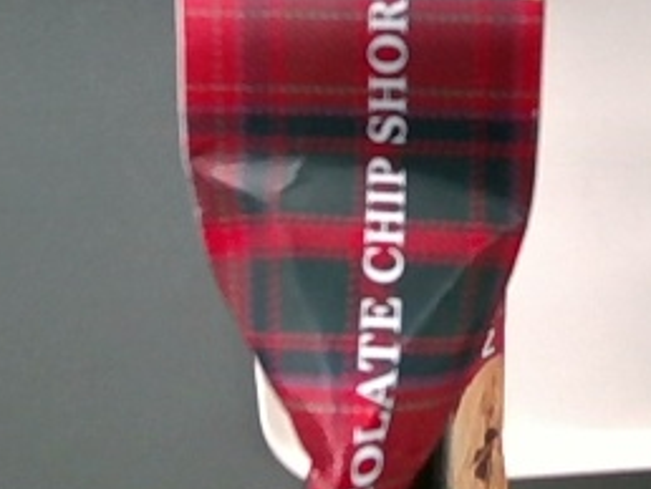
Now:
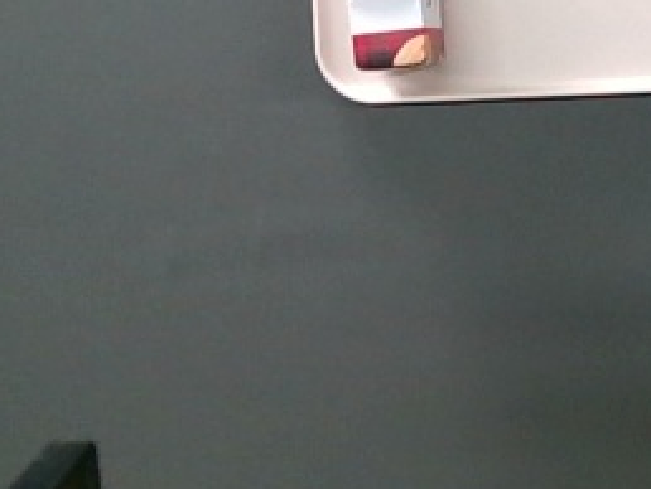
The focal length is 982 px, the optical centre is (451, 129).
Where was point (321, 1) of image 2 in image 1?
hidden
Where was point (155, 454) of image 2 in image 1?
out of view
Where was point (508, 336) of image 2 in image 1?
out of view
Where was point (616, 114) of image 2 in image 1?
out of view
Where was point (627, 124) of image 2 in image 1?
out of view
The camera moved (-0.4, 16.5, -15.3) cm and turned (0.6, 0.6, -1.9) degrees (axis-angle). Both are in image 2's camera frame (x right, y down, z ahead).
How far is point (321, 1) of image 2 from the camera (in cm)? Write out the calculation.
In image 1: hidden, so can't triangulate
Depth by eye ≈ 57.0 cm
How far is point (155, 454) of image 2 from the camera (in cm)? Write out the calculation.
In image 1: out of view, so can't triangulate
Depth by eye ≈ 58.6 cm
